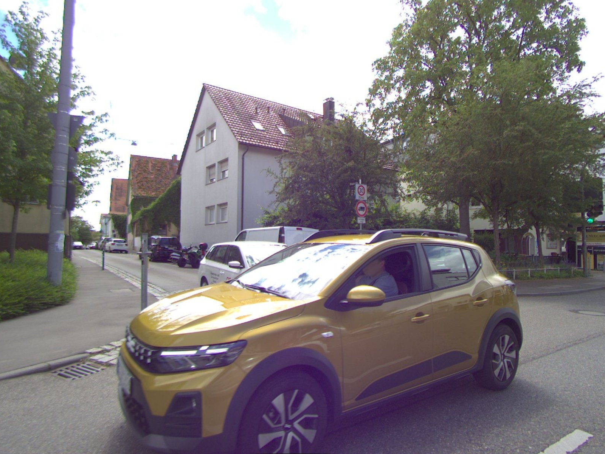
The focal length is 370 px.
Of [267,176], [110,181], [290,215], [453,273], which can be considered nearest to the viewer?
[453,273]

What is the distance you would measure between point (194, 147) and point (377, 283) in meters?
27.5

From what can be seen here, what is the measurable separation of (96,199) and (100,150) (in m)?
1.81

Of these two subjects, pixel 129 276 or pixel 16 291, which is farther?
pixel 129 276

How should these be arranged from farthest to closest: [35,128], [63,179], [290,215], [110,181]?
[110,181] > [290,215] > [35,128] > [63,179]

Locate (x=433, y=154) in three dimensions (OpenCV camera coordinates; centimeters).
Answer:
(487, -256, 1391)

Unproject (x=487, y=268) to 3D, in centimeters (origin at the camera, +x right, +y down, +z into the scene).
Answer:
(196, 42, 399)

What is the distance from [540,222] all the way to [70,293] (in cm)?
1806

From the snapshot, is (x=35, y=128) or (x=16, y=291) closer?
(x=16, y=291)

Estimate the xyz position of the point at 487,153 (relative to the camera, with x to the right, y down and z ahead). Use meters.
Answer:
(6.31, -2.40, 12.87)

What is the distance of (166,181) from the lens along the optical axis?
48.5 metres

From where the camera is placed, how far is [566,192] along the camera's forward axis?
50.5 feet

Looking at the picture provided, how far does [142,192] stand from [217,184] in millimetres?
25059

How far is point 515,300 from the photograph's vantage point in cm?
401

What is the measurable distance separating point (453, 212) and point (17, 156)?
982 inches

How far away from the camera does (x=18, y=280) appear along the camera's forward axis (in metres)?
7.72

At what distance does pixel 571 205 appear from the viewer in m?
16.5

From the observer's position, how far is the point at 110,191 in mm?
70276

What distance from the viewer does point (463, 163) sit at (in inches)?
488

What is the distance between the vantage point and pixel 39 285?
25.7 feet

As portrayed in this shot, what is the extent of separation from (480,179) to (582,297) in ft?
17.3

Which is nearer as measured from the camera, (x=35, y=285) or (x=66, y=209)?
(x=35, y=285)

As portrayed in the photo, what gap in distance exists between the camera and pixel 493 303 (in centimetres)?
378
